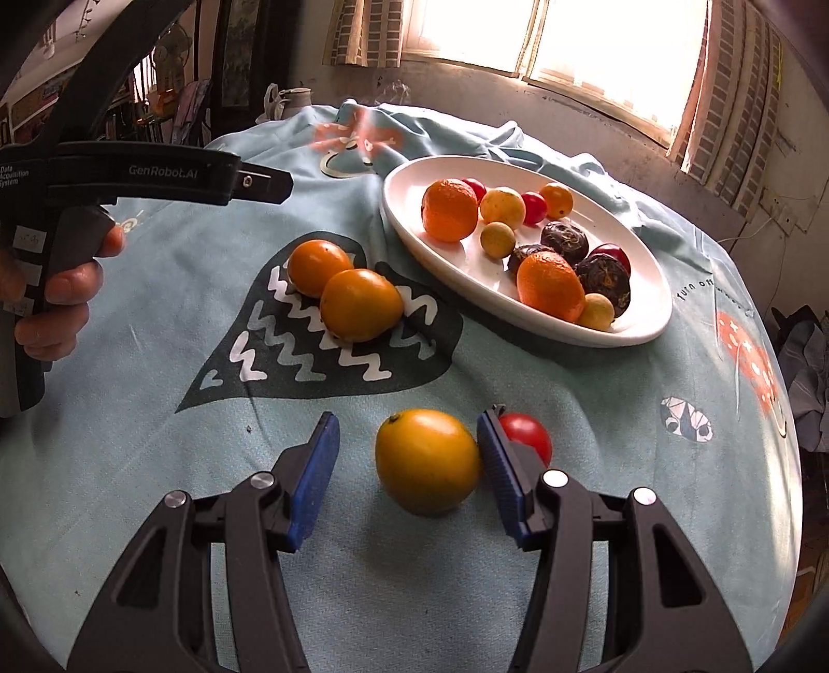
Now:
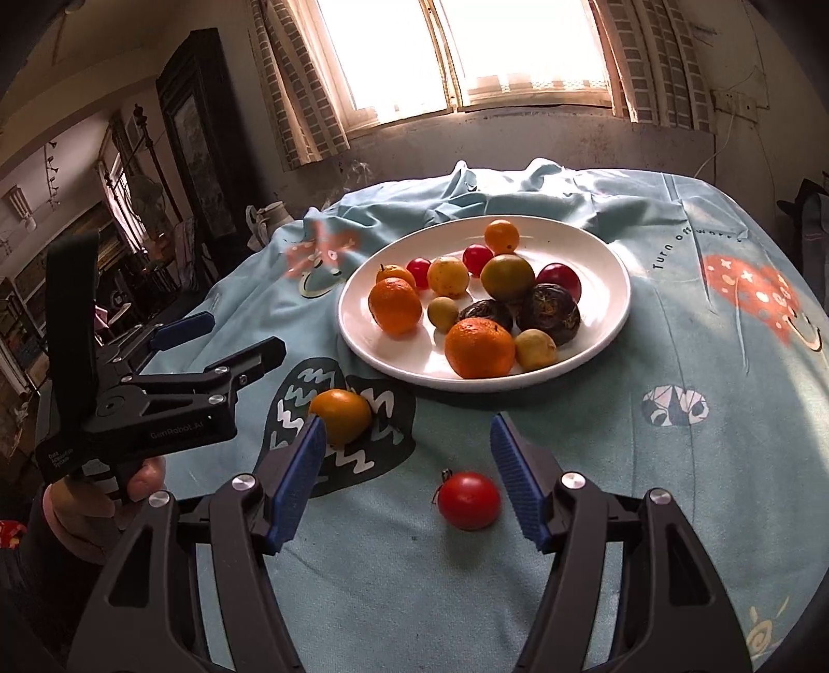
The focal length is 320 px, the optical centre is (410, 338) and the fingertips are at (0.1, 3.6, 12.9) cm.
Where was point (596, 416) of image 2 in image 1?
[624, 400]
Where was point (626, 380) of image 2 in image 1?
[653, 379]
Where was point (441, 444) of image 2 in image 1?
[488, 374]
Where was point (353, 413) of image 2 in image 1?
[383, 305]
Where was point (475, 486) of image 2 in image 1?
[528, 432]
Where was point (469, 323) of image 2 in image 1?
[551, 257]
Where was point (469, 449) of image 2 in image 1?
[519, 388]
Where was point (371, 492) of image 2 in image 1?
[384, 410]
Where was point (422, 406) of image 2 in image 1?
[469, 325]
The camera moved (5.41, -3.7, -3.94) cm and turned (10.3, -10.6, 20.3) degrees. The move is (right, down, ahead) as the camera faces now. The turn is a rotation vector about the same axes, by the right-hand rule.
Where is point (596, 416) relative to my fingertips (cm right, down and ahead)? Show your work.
Same point in image 1: (624, 400)
Lens distortion: too large to triangulate
Depth ~ 16.6 cm
Right of the camera ~ 11.3 cm
Down from the camera ~ 4.8 cm
Offset = (right, down, depth) - fingertips = (11.3, 4.8, 16.6) - (0.1, 3.6, 12.9) = (11.2, 1.2, 3.7) cm
Between the fingers? no
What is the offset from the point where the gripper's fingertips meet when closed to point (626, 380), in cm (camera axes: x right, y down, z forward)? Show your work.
Same point in image 1: (653, 379)
Lens distortion: too large to triangulate
Depth ~ 17.4 cm
Right of the camera ~ 14.2 cm
Down from the camera ~ 2.8 cm
Offset = (right, down, depth) - fingertips = (14.2, 2.8, 17.4) - (0.1, 3.6, 12.9) = (14.1, -0.8, 4.5) cm
Between the fingers? no
